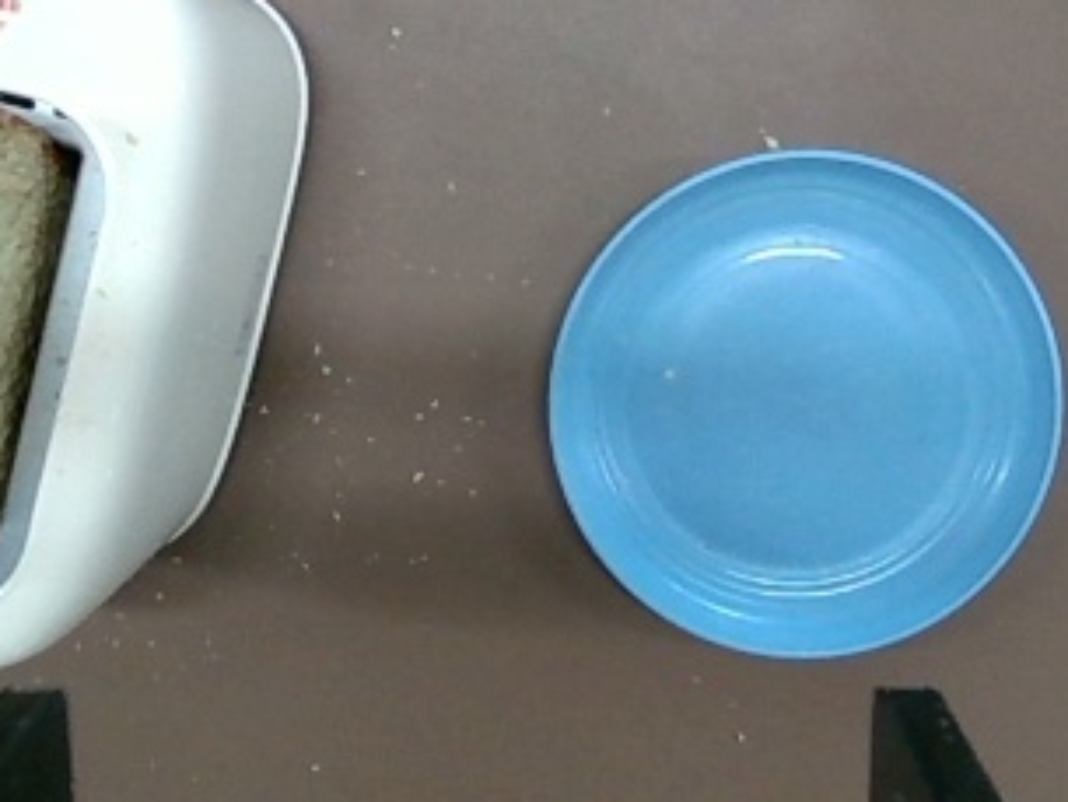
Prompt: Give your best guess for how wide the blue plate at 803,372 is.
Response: 0.197 m

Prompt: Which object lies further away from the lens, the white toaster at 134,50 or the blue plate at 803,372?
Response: the blue plate

